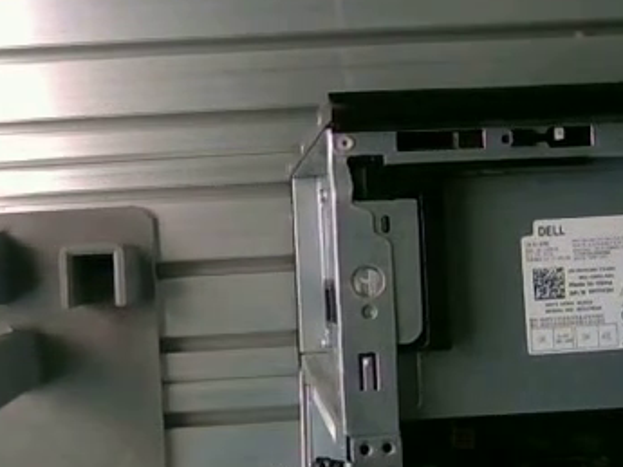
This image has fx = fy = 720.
What is the depth value of the spot at (437, 460)?
[A] 0.369 m
[B] 0.213 m
A
Quick one: depth of the spot at (419, 47)?
[A] 0.391 m
[B] 0.606 m
A
How far away from the viewer does the spot at (304, 314) sit?
[A] 0.782 m
[B] 0.083 m
[C] 0.370 m
[D] 0.175 m
C
I'm trying to figure out if the spot at (83, 134) or the spot at (378, 249) is closer to the camera. Which?
[A] the spot at (378, 249)
[B] the spot at (83, 134)
A
depth of the spot at (239, 222)
[A] 0.380 m
[B] 0.814 m
A
Please tell me the depth of the spot at (49, 181) as seen from the camera.
[A] 0.133 m
[B] 0.222 m
[C] 0.620 m
[D] 0.371 m
D
